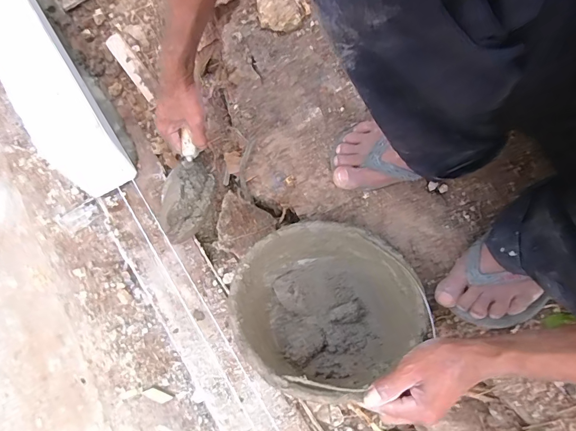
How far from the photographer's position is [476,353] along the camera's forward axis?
40.7 cm

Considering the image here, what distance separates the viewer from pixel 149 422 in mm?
1243

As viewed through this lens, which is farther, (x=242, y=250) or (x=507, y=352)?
(x=242, y=250)

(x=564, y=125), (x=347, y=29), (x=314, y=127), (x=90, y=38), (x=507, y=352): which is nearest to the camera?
(x=347, y=29)

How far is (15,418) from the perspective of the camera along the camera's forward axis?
1.210m

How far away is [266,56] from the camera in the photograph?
0.593 meters

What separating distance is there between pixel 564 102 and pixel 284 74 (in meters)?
0.367

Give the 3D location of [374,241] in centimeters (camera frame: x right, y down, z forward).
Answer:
(12.1, 3.7, 52.9)

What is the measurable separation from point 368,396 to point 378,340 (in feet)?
0.520

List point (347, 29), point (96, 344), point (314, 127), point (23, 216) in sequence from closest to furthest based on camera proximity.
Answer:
point (347, 29), point (314, 127), point (96, 344), point (23, 216)

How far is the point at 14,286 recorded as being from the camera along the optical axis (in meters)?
1.326

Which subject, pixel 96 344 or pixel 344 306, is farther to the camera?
pixel 96 344

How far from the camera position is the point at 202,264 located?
0.698 meters

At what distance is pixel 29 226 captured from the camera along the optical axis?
148.0 cm

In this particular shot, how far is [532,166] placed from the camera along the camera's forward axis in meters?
0.563

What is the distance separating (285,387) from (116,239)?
44.8 cm

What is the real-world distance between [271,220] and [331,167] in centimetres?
20.0

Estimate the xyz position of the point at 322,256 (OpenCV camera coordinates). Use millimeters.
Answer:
(53, 67, 597)

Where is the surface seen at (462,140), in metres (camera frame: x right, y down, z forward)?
(0.190, -0.082, 0.421)

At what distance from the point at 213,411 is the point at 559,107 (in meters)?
0.634

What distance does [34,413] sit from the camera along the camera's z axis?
1216mm

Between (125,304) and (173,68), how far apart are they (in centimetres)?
113.7
